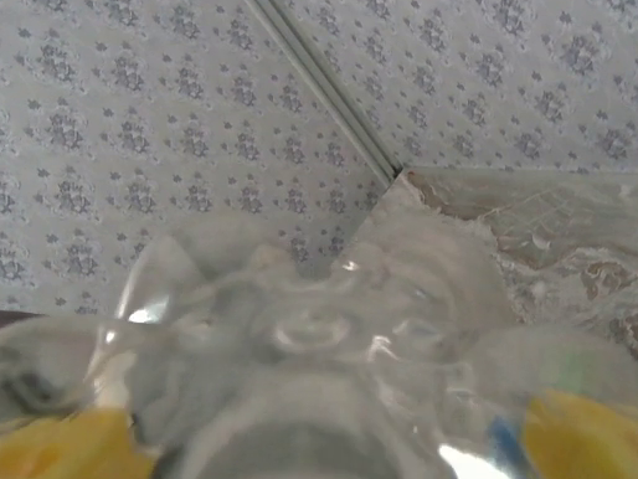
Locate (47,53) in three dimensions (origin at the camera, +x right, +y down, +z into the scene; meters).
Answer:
(-0.345, -0.236, 0.619)

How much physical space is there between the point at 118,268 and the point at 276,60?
16.10 inches

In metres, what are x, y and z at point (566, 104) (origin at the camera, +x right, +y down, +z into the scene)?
(0.296, -0.161, 0.560)

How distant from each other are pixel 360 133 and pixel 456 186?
0.720ft

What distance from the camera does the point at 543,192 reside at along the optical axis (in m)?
0.63

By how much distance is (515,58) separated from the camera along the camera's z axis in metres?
0.56

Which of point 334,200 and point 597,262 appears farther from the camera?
point 334,200

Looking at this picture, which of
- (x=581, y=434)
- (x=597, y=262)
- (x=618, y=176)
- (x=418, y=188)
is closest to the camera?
(x=581, y=434)

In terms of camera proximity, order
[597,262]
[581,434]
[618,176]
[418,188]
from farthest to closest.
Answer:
[418,188] > [618,176] > [597,262] > [581,434]

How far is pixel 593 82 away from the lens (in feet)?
1.68

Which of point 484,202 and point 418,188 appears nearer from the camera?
point 484,202

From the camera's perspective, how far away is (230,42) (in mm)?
744

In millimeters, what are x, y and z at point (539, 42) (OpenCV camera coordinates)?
(244, -218, 518)

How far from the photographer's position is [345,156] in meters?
0.89

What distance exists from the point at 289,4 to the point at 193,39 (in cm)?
16.1

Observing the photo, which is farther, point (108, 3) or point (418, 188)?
point (418, 188)

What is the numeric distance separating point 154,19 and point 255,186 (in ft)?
0.94

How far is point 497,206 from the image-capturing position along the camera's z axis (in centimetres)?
66.8

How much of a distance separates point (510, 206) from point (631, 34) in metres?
0.26

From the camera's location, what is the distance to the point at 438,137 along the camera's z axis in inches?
30.47

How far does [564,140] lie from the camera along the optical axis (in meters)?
0.61

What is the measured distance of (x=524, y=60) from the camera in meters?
0.55

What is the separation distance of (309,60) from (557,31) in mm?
418
